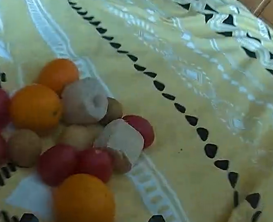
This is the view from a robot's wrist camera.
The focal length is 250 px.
Along the viewing direction, how far away is the yellow patterned bedspread seen at <180, 55>? Round it.
Answer: 40 centimeters
Relative to the camera, is the point at <268, 134> nearer than the point at <178, 220>? (Y/N)
Answer: N
What's the camera's distance to the point at <23, 75>? Round it.
Answer: 20 centimeters
the camera and the point at <86, 144> less than 23 centimeters apart? (Y/N)
Answer: Y
